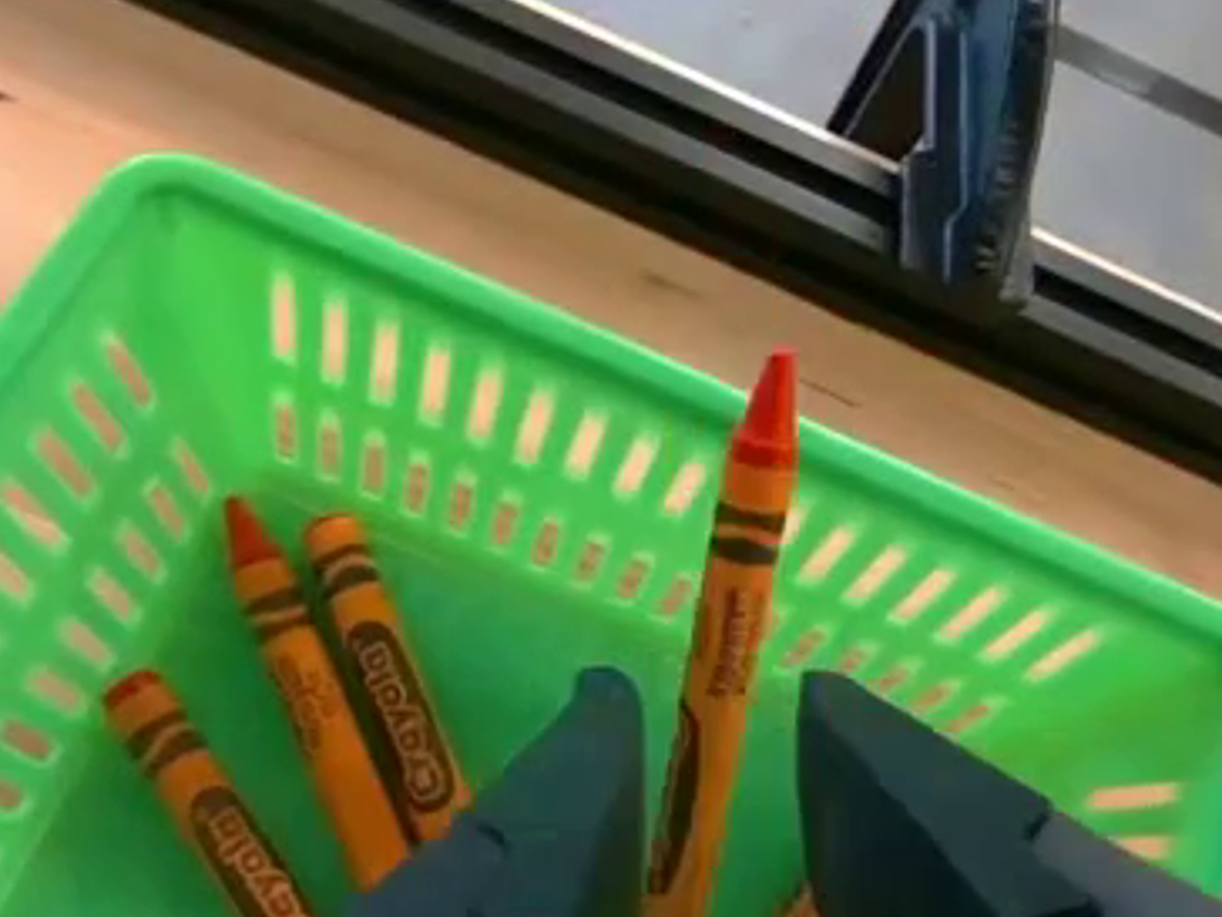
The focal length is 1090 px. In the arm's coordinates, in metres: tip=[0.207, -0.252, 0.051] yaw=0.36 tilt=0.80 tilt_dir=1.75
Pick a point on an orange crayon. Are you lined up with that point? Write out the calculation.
Orange crayon: pixel (720, 673)
Spot straight below the gripper: (725, 726)
Error right in the picture ~ -0.001 m
Error up in the picture ~ 0.006 m
Picture right, in the arm's axes = (cos(yaw), sin(yaw)) = (cos(0.36), sin(0.36)) = (0.936, 0.352)
Picture up, in the arm's axes = (-sin(yaw), cos(yaw)) = (-0.352, 0.936)
Move = error right * picture right + error up * picture up = -0.001 * (0.936, 0.352) + 0.006 * (-0.352, 0.936) = (-0.003, 0.005) m
New position = tip + move = (0.207, -0.252) + (-0.003, 0.005) = (0.204, -0.247) m
Length of the move = sqrt((-0.003)**2 + 0.005**2) = 0.006 m
Lined up (within 0.02 m)? 0.006 < 0.02, so yes
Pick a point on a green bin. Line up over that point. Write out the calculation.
Green bin: pixel (41, 478)
Spot straight below the gripper: (725, 726)
Error right in the picture ~ -0.077 m
Error up in the picture ~ 0.028 m
Picture right, in the arm's axes = (cos(yaw), sin(yaw)) = (cos(0.36), sin(0.36)) = (0.936, 0.352)
Picture up, in the arm's axes = (-sin(yaw), cos(yaw)) = (-0.352, 0.936)
Move = error right * picture right + error up * picture up = -0.077 * (0.936, 0.352) + 0.028 * (-0.352, 0.936) = (-0.082, -0.001) m
New position = tip + move = (0.207, -0.252) + (-0.082, -0.001) = (0.125, -0.253) m
Length of the move = sqrt((-0.082)**2 + (-0.001)**2) = 0.082 m
Lined up before the move (within 0.02 m)? 0.082 >= 0.02, so no
